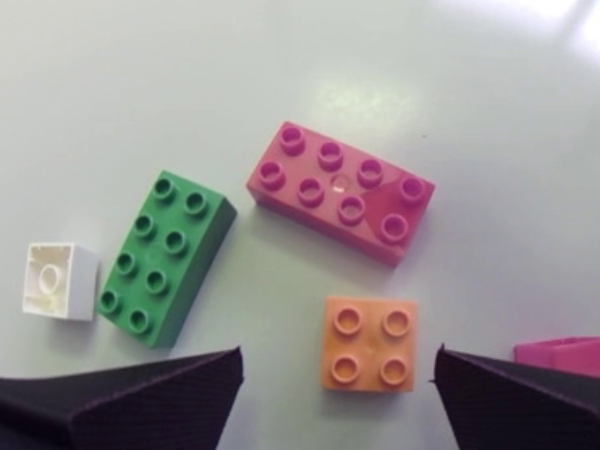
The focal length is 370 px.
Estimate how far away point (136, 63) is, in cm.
16.5
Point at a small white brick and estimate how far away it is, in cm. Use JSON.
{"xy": [52, 277], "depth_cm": 12.3}
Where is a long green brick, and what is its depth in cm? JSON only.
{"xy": [167, 256], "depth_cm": 12.5}
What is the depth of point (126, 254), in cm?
12.3
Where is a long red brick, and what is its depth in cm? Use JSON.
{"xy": [340, 191], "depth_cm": 12.9}
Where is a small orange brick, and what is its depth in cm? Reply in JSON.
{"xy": [369, 342], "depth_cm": 11.8}
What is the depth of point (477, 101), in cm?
15.7
